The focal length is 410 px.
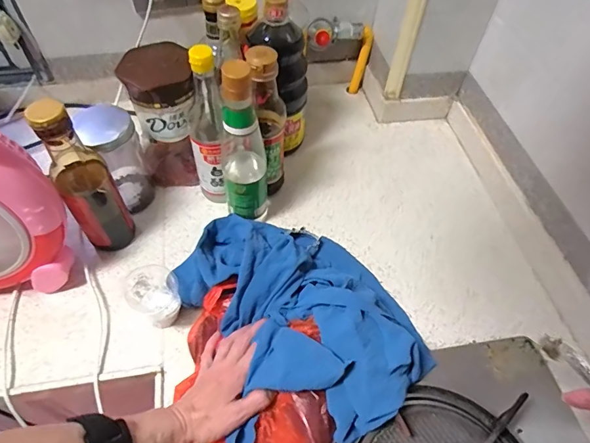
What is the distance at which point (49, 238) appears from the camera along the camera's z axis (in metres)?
0.509

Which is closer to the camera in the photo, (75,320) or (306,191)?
(75,320)

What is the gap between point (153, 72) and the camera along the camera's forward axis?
55.0 centimetres

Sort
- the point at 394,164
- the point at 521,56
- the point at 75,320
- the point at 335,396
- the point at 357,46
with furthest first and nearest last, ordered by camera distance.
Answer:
the point at 357,46 → the point at 394,164 → the point at 521,56 → the point at 75,320 → the point at 335,396

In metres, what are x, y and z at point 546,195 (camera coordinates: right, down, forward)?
(0.359, -0.037, 0.601)

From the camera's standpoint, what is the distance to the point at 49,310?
1.809ft

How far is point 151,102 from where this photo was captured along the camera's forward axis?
0.566 metres

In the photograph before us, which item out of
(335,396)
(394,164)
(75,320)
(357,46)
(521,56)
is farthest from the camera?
(357,46)

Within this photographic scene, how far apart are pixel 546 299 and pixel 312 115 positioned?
497 mm

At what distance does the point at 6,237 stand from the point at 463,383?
0.573m

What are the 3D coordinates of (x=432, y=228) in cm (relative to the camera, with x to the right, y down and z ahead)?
(21.8, 1.1, 66.1)

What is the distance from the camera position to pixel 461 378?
20.45 inches

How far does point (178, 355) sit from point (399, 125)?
0.575m

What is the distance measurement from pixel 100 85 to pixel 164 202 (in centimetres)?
30.5

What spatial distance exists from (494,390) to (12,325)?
62.3 centimetres

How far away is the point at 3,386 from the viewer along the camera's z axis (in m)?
0.495

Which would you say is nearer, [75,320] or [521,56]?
[75,320]

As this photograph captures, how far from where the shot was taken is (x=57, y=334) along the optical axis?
1.748ft

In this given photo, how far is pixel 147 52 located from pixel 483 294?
23.25 inches

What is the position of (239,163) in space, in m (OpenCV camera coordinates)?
(-0.080, -0.082, 0.585)

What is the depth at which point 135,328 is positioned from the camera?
21.38 inches

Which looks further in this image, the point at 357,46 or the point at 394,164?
the point at 357,46

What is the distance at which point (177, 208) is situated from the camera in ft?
2.141
